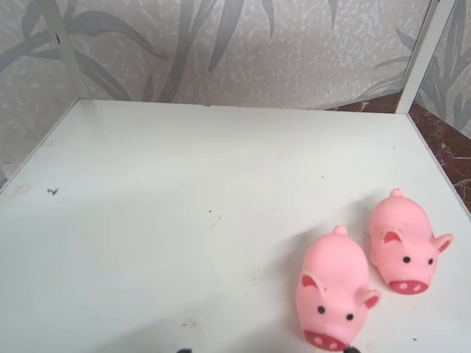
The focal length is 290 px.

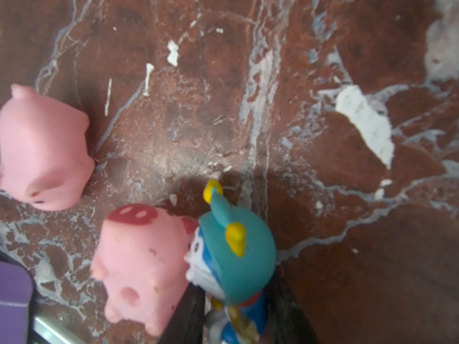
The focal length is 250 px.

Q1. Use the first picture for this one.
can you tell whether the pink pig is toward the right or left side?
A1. right

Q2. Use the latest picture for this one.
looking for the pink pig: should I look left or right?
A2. left

